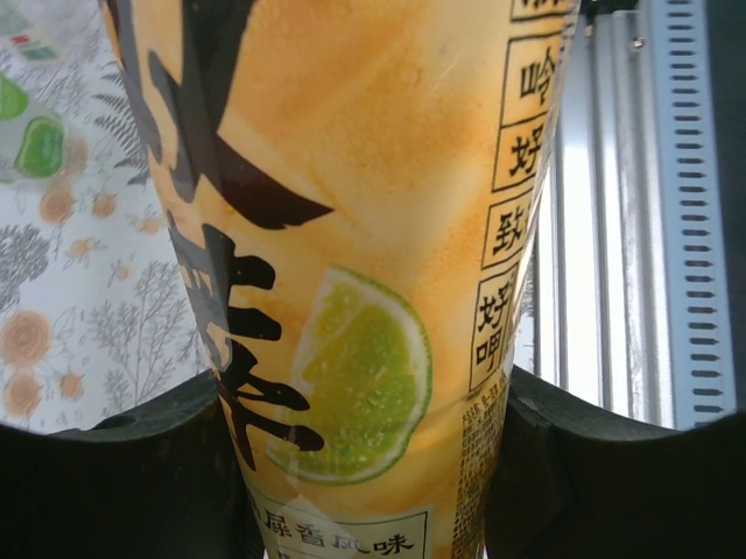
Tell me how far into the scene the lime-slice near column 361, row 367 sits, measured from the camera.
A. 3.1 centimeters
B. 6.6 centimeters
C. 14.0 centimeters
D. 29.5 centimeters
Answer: B
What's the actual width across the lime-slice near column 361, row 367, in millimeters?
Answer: 21 millimeters
